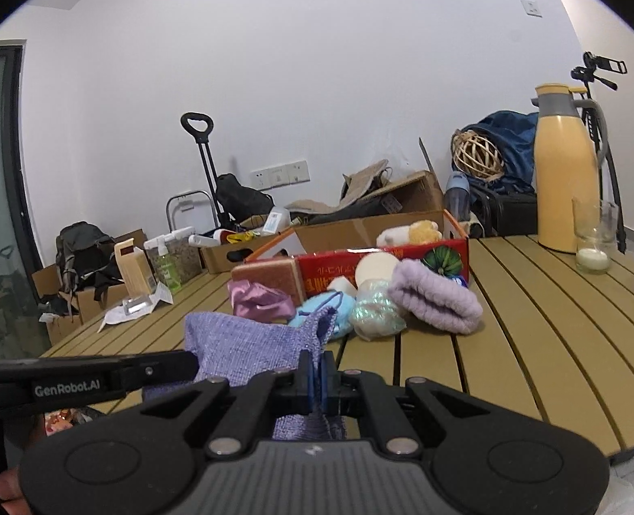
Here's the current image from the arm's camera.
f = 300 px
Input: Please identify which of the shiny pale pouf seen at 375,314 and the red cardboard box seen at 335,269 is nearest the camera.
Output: That's the shiny pale pouf.
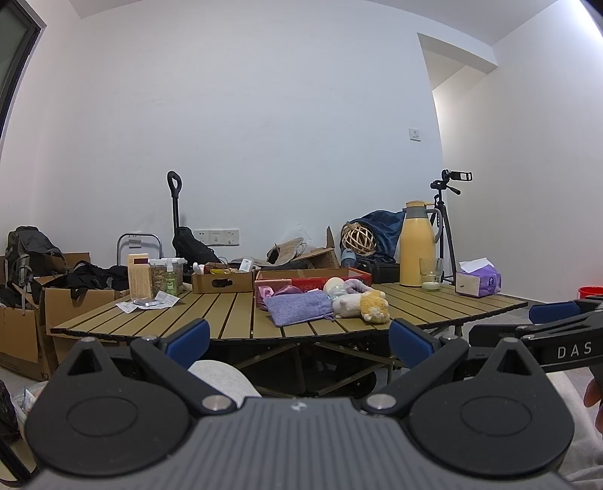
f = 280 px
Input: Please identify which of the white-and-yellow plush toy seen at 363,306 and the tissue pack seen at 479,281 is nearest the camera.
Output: That's the white-and-yellow plush toy.
